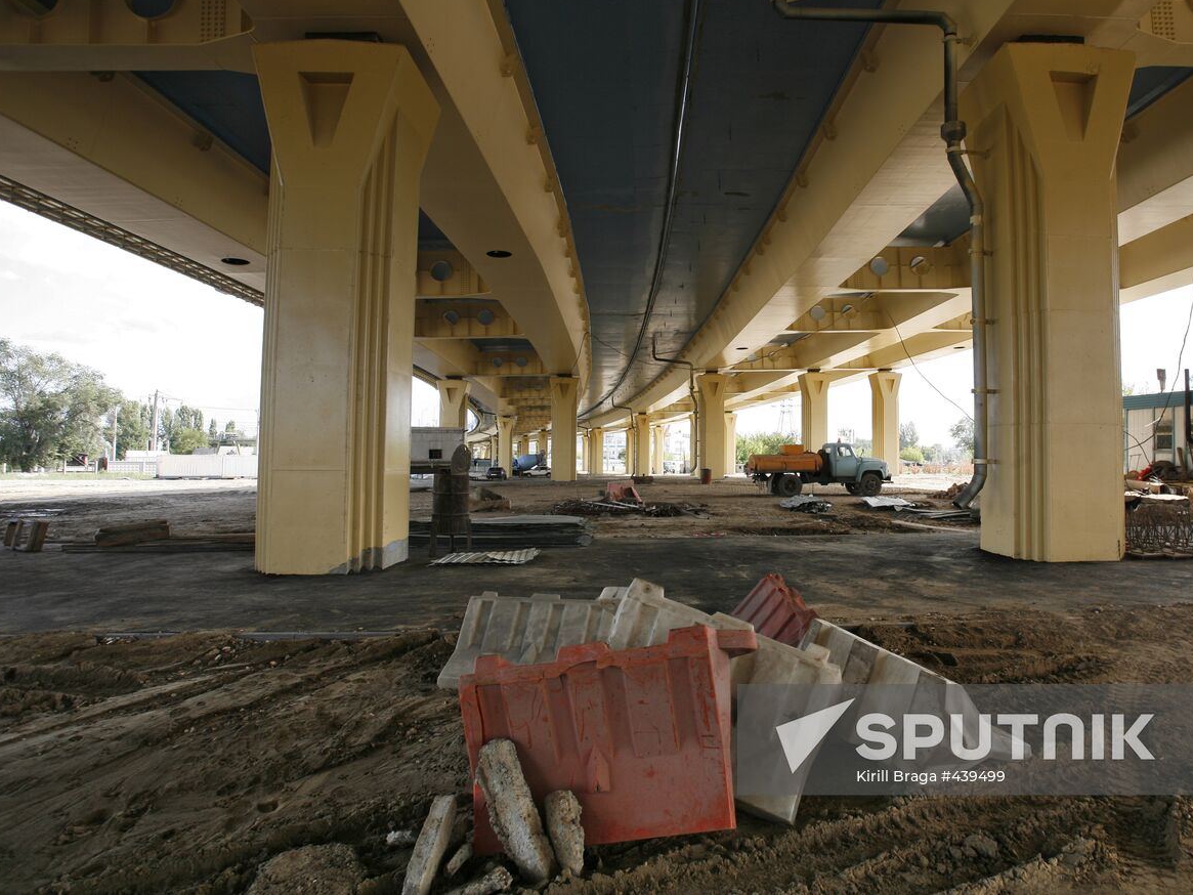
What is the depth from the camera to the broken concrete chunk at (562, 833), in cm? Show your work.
Edge pixels: (560, 790), (570, 876)
Actual size across the view ≈ 29.0 cm
Apparent size = sqrt((570 - 560)^2 + (876 - 790)^2) = 87 px
Focal length ≈ 680 px
Distance = focal length * actual size / apparent size = 680 * 29.0 / 87 = 226.7 cm
